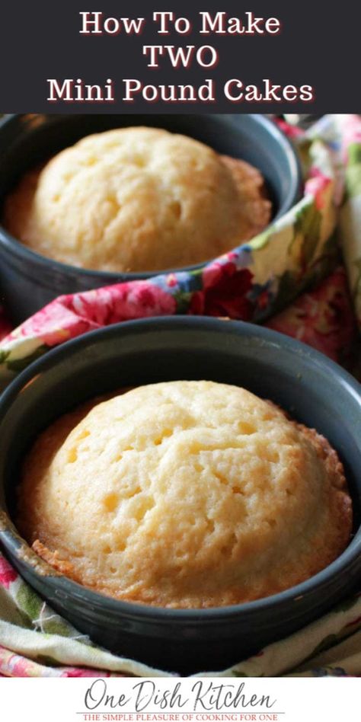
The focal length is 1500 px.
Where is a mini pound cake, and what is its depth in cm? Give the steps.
Pixel: (184, 497)
Edge pixels: (20, 490), (349, 504)
Apparent span = √((349 - 20)² + (504 - 490)²) = 329 px
Actual span ≈ 10.8 cm
Depth = focal length · actual span / apparent span = 1500 · 10.8 / 329 = 49.2 cm
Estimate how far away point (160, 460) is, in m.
0.50
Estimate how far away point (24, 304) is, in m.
0.61
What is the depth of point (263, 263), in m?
0.58
